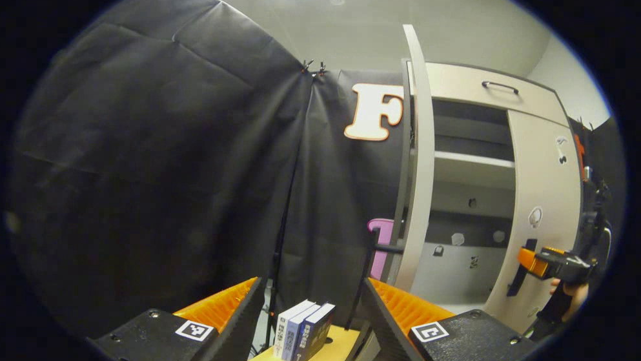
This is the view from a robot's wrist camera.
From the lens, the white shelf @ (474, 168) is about 15.4 inches away.
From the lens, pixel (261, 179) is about 23.6 inches away.
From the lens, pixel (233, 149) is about 19.3 inches away.
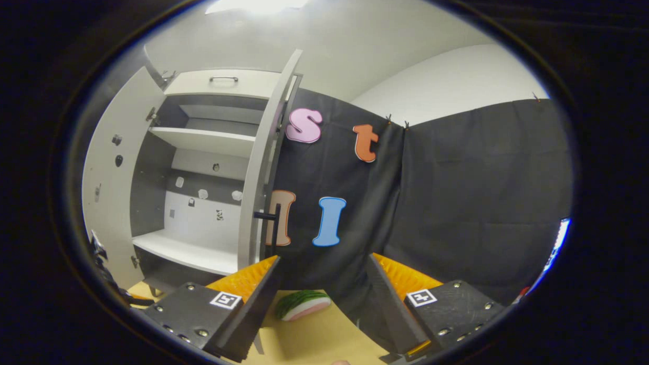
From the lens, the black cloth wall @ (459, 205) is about 25.1 inches away.
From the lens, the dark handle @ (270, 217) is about 8.9 inches away.
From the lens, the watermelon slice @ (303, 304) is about 21.3 inches away.
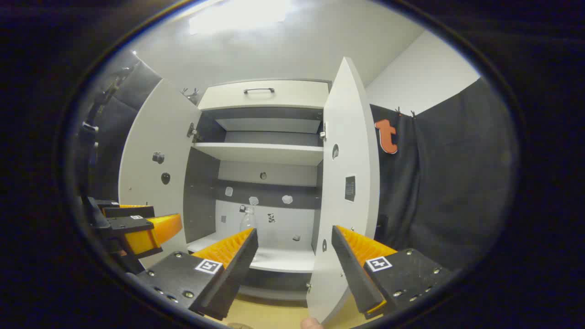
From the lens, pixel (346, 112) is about 9.6 inches away.
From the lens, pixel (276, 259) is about 19.3 inches away.
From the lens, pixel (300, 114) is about 20.2 inches away.
